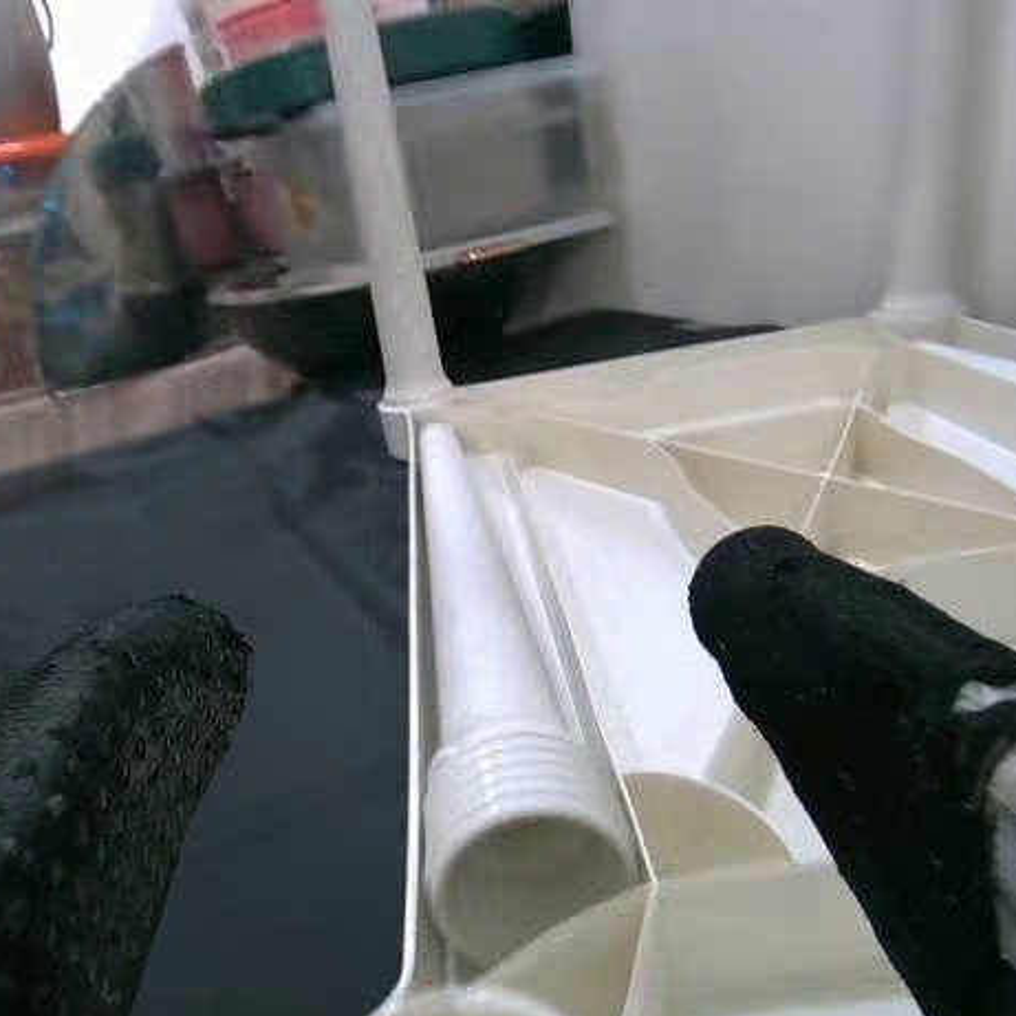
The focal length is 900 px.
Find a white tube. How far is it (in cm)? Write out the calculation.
Pixel: (415, 373)
Edge pixels: (355, 204), (407, 195)
Size in pixels = √((407 - 355)² + (204 - 195)²) = 53 px
Real size ≈ 3.2 cm
Depth = focal length × real size / size in pixels = 900 × 3.2 / 53 = 54.3 cm
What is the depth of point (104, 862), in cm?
6.7
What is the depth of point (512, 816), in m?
0.186
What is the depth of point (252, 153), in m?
0.882
